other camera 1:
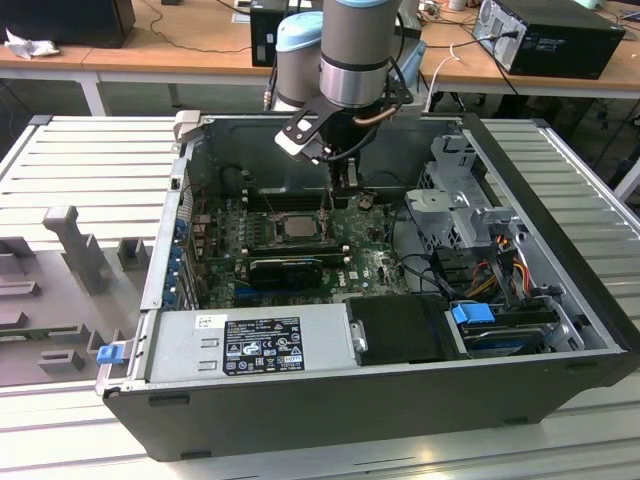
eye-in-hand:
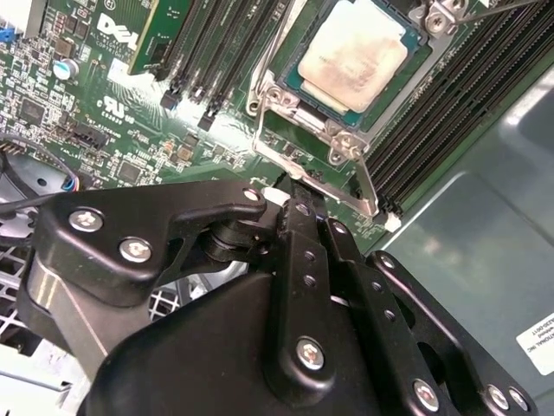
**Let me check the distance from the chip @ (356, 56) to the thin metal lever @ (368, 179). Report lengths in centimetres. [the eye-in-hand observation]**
6.5 centimeters

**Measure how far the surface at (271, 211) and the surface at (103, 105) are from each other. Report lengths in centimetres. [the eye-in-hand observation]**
12.3 centimeters

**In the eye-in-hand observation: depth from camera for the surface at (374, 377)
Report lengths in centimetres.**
7.2 centimeters

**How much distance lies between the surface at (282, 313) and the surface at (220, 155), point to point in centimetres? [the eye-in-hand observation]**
14.5 centimeters

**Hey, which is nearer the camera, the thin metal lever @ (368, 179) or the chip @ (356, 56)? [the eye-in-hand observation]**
The chip

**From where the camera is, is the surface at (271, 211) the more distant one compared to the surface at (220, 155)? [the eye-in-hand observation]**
No

